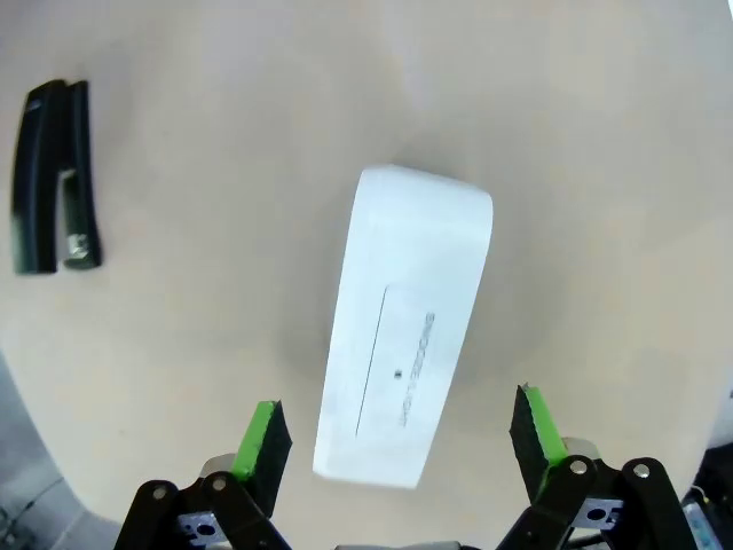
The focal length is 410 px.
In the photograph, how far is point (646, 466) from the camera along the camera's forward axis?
85mm

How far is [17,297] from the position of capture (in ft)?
0.82

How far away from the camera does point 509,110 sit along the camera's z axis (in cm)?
18.1

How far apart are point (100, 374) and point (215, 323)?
0.402 ft

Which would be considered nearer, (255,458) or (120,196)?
(255,458)

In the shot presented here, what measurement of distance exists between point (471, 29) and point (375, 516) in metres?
0.31

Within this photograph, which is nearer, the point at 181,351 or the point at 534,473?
the point at 534,473

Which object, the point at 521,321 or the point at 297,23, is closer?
the point at 297,23

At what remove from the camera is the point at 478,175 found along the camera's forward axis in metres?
0.19

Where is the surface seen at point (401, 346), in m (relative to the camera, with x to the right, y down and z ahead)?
(0.009, 0.018, 0.144)

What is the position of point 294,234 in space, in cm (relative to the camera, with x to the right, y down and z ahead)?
(-4.2, -3.2, 21.2)

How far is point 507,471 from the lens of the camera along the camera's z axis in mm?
251

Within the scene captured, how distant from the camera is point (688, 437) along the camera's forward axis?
23.1 centimetres

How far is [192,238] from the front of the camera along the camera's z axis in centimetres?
21.9

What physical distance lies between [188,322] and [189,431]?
8.8 cm

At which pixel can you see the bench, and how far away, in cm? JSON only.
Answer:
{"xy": [229, 139], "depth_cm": 19.9}

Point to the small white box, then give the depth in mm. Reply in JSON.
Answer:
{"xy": [406, 327], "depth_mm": 142}

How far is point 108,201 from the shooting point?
0.709 feet

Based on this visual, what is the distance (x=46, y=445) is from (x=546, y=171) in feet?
1.60
